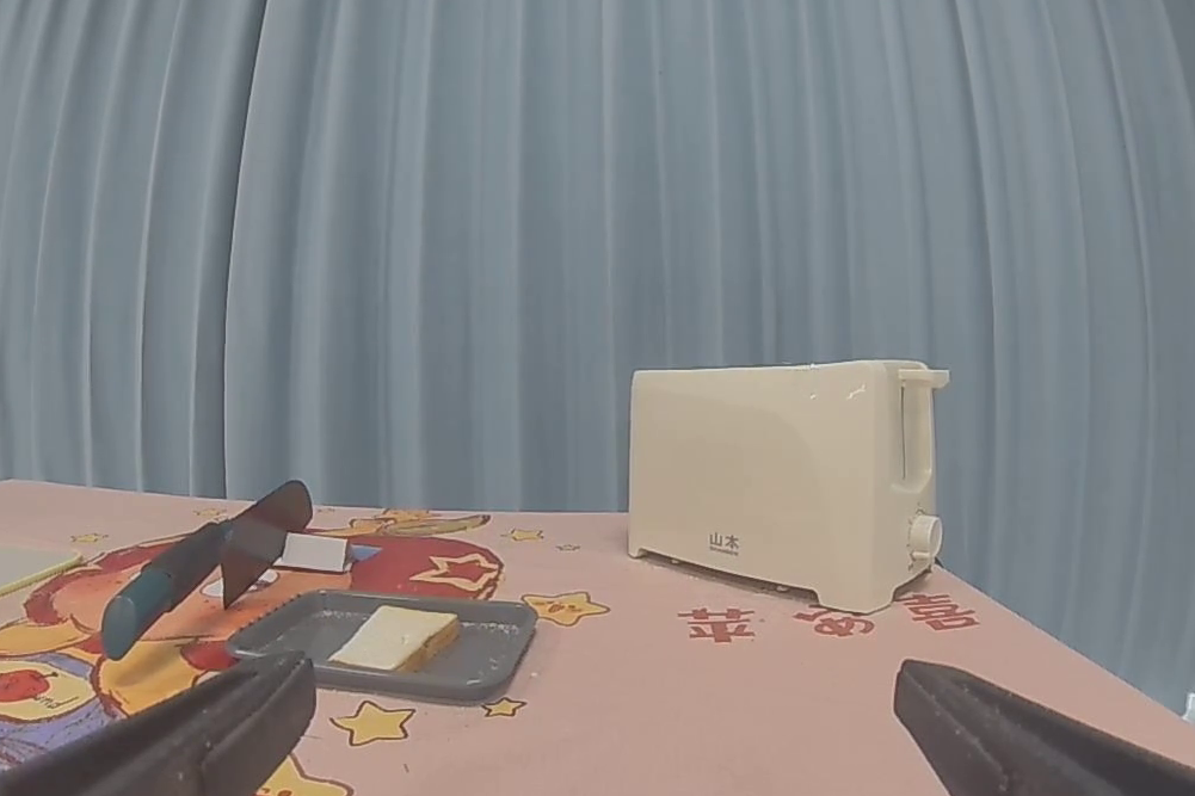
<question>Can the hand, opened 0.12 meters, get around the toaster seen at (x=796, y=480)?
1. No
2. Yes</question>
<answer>1</answer>
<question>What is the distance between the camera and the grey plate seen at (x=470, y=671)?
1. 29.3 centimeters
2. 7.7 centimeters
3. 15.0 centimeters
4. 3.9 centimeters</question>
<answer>1</answer>
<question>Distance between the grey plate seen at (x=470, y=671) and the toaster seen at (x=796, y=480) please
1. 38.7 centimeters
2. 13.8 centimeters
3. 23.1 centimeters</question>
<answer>3</answer>
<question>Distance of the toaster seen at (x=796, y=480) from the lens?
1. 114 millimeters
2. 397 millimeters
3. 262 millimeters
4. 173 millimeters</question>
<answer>2</answer>
